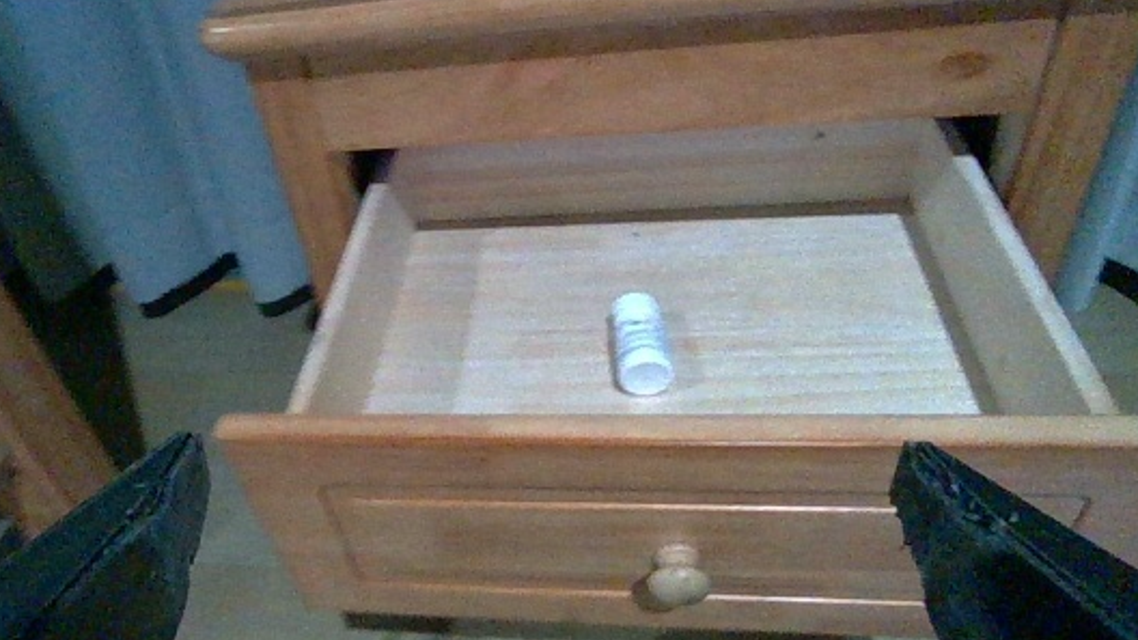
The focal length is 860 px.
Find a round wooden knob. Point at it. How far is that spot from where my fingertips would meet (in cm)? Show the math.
Where the fingertips would meet: at (544, 471), depth ≈ 10.2 cm
Round wooden knob: at (677, 585), depth ≈ 35.0 cm
Ahead = object depth − fingertip depth = 35.0 − 10.2 = 24.8 cm
Right of the fingertips ≈ 7.6 cm
Down from the fingertips ≈ 9.9 cm
Total distance = √(ahead² + right² + down²) = √(24.8² + 7.6² + 9.9²) = 27.8 cm
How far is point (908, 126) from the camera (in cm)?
51.7
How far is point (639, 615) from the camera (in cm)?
39.4
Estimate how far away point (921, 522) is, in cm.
9.6
